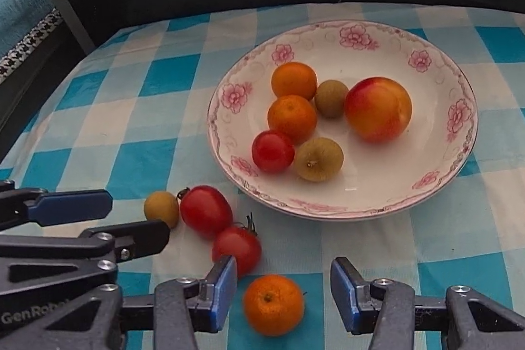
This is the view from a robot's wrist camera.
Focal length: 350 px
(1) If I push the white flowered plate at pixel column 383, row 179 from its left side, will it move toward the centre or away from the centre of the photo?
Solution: Away from the centre
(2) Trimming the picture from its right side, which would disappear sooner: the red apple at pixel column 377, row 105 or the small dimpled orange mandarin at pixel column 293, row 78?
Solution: The red apple
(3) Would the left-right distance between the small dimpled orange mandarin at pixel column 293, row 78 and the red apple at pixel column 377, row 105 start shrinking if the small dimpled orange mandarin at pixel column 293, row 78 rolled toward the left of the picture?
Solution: No
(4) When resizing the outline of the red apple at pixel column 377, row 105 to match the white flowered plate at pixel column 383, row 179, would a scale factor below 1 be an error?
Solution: Yes
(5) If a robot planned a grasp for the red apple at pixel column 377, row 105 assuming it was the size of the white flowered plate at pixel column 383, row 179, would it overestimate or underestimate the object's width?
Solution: Overestimate
